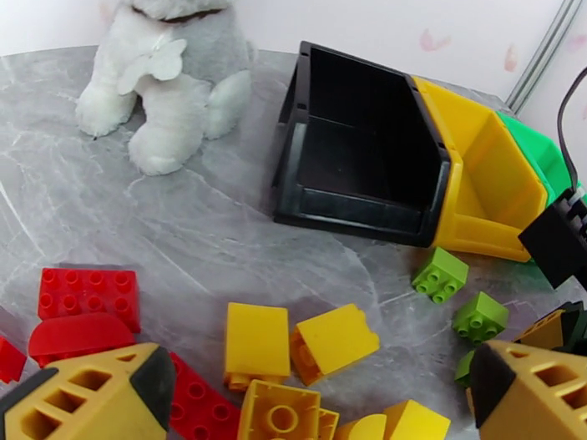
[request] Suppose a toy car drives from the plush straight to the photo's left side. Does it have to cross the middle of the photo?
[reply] no
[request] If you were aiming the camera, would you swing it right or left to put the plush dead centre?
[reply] left
